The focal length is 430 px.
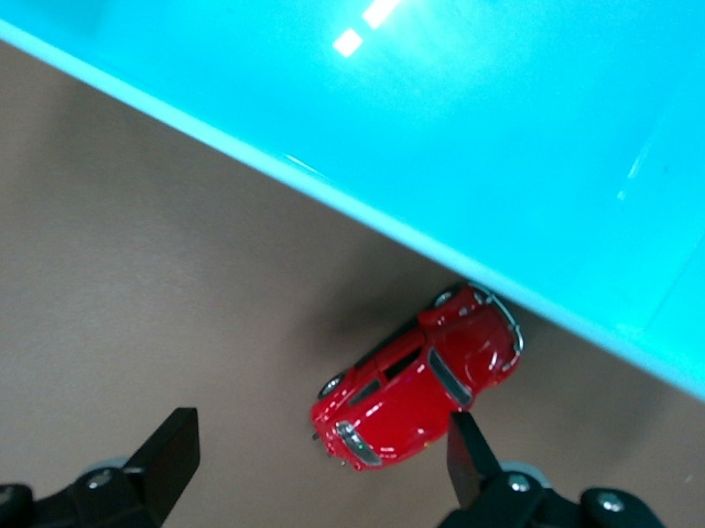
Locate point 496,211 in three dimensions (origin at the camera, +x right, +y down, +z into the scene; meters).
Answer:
(0.070, -0.027, 0.211)

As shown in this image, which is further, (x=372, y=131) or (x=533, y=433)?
(x=533, y=433)

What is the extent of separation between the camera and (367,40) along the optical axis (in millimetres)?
200

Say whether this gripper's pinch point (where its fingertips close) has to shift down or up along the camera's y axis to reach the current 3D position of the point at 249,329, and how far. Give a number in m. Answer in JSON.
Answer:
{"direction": "up", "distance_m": 0.027}

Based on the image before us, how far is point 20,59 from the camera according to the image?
0.20 metres

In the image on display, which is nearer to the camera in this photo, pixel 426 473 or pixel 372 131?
pixel 372 131

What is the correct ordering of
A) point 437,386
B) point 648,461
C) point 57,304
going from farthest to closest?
point 648,461 > point 57,304 > point 437,386

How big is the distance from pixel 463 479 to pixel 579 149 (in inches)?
6.51

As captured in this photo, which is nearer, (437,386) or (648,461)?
(437,386)

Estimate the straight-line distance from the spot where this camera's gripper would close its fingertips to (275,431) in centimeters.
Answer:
7.5

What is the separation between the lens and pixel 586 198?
21.1 cm

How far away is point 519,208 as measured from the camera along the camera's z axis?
21.1cm

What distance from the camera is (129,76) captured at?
20.0 cm

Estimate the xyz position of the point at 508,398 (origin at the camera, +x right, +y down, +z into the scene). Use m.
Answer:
(0.082, 0.071, 0.227)

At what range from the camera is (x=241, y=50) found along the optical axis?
0.20 meters

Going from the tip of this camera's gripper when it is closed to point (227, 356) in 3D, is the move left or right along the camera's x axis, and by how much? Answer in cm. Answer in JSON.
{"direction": "left", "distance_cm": 5.5}

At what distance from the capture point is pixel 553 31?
0.661ft

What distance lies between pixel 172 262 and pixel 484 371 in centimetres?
15.9

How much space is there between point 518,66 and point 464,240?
0.09 meters

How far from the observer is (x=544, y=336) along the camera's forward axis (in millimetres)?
223

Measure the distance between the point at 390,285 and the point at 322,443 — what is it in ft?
0.30

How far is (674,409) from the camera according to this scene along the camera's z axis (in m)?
0.23

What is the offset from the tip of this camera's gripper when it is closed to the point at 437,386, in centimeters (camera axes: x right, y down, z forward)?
(4.8, -0.6, 2.7)

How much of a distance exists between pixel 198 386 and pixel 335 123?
0.15 metres

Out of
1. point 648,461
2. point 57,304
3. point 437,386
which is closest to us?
point 437,386

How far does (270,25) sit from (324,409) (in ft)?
0.61

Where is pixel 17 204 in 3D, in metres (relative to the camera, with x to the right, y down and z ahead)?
(-0.166, -0.030, 0.207)
